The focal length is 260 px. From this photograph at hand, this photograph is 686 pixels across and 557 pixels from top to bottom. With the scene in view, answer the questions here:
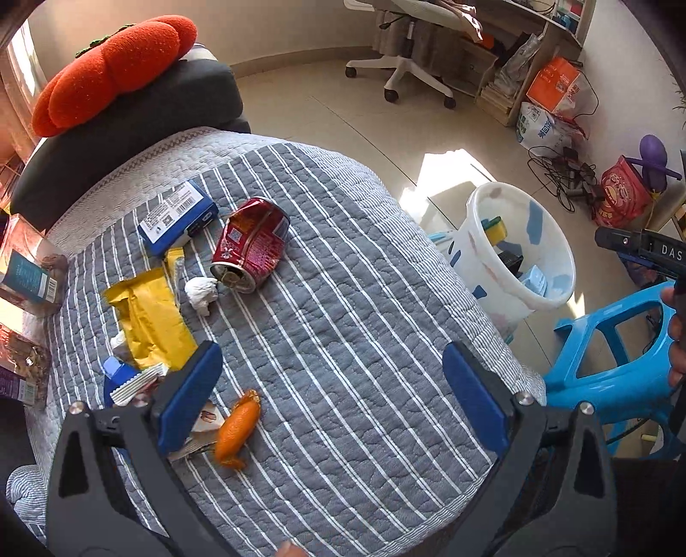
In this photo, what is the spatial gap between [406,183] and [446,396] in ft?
2.097

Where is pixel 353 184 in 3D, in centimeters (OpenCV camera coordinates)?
(2.9, -10.8, 32.1)

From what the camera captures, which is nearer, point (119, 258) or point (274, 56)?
point (119, 258)

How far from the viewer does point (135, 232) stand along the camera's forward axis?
10.70 inches

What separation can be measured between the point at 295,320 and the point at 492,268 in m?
0.206

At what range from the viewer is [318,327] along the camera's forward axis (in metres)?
0.241

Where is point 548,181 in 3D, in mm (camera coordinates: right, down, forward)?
(967, -395, 828)

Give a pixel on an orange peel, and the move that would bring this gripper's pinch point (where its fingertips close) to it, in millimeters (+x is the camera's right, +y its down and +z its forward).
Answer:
(238, 428), offset (-72, 90, 40)

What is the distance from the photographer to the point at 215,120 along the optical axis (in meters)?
0.401

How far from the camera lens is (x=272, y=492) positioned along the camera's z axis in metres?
0.164

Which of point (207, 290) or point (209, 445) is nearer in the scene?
point (209, 445)

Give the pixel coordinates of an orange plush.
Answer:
(112, 69)

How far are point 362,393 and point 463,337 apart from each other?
0.116 m

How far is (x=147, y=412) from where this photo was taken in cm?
6.0

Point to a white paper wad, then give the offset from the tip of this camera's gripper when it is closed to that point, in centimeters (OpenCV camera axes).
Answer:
(201,294), offset (-12.3, -1.2, 9.8)

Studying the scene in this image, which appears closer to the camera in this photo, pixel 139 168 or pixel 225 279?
pixel 225 279

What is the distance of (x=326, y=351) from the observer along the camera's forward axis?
0.234 metres

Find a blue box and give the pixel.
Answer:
[178,216]

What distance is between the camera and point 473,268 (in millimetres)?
277

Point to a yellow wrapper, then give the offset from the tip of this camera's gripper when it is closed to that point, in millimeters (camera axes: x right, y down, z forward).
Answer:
[148,317], offset (-160, 7, 58)

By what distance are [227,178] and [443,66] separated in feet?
5.567

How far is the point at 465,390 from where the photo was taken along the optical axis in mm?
85

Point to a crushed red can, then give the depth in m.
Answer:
[251,244], 0.244 m
